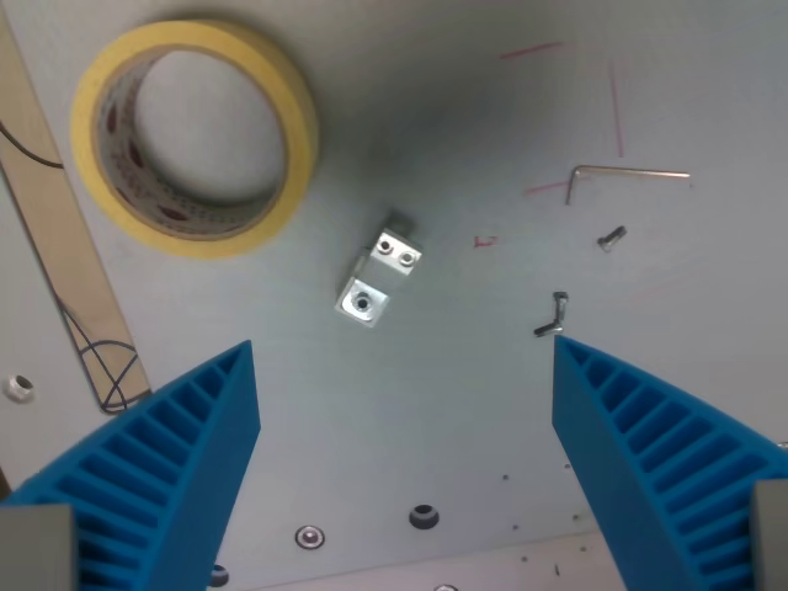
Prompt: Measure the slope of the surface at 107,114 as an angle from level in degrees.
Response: 87

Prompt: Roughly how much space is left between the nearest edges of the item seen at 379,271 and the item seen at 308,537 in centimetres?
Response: 14.6

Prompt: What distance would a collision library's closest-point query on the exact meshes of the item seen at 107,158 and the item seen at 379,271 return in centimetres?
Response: 4.2

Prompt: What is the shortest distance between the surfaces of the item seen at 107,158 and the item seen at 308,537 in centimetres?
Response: 19.2

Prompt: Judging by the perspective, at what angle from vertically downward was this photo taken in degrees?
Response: 22

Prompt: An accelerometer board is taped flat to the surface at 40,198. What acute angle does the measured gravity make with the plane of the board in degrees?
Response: 89

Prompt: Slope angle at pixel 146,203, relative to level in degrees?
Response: 90

